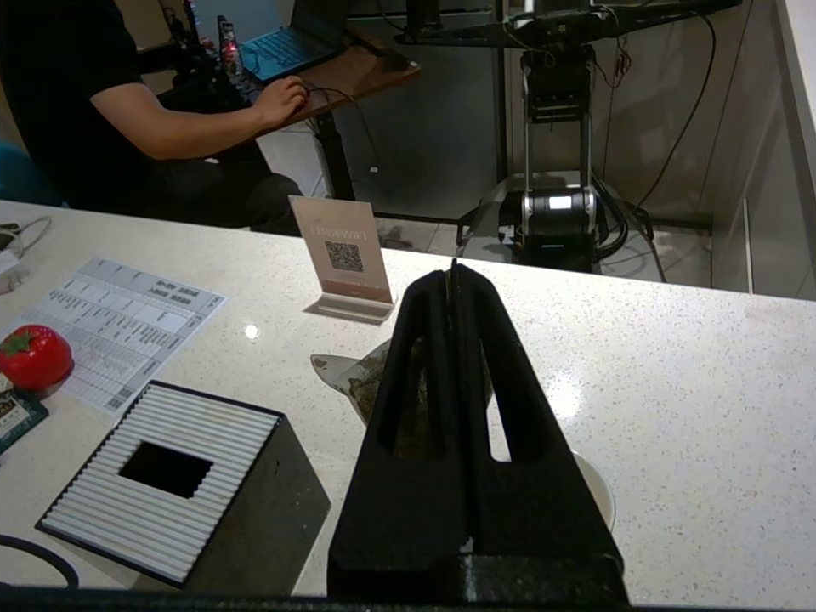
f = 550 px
longest extent of the black slotted box seen at (x=172, y=477) - 19.7 centimeters
object width the black slotted box seen at (x=172, y=477) - 13.5 centimeters
depth at the black slotted box seen at (x=172, y=477) - 39.4 centimeters
